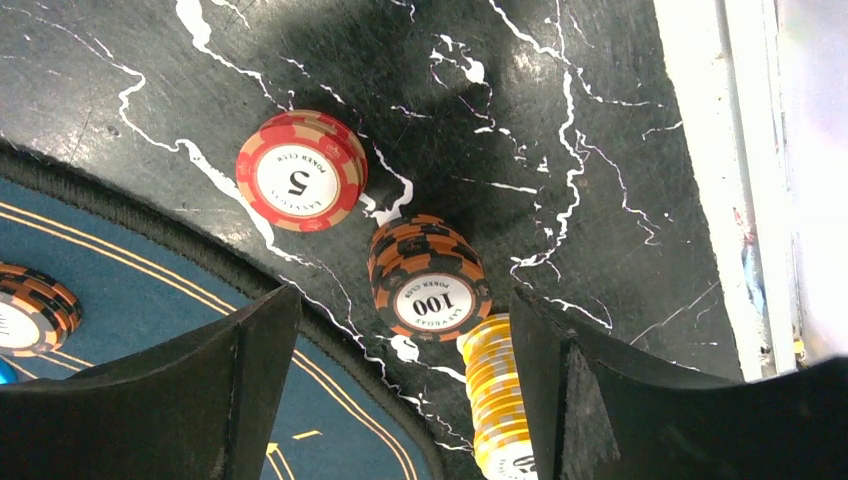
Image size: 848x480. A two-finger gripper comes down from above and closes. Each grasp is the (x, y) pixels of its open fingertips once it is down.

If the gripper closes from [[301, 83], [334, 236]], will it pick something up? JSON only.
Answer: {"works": true}

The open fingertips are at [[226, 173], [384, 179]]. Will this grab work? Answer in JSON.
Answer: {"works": true}

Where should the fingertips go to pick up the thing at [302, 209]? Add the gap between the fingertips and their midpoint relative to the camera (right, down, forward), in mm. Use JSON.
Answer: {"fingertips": [[288, 56], [318, 254]], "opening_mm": 74, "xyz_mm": [-41, -25, 148]}

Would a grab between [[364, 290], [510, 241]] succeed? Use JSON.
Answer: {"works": true}

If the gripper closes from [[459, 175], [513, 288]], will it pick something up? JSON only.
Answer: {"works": false, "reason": "slips"}

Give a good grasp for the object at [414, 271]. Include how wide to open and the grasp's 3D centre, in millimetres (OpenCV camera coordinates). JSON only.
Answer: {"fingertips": [[348, 263], [510, 252]], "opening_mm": 62, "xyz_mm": [2, 5, 166]}

